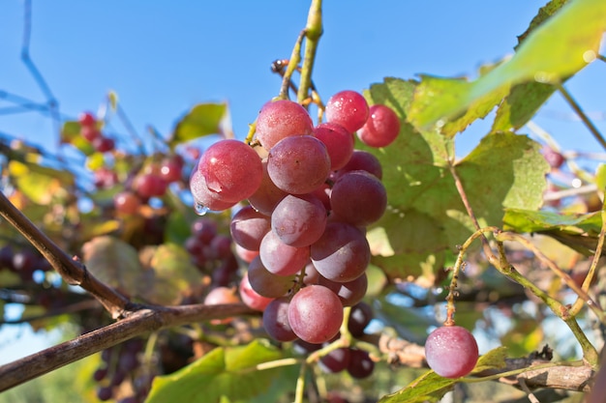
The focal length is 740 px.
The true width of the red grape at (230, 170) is 2 centimetres.
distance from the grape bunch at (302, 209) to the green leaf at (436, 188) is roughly 11 centimetres
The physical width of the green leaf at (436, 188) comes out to 9 centimetres.
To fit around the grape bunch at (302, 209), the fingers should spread 7 centimetres.
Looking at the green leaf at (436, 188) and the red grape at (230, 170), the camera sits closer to the red grape.
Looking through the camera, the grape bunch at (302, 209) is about 25 centimetres away.
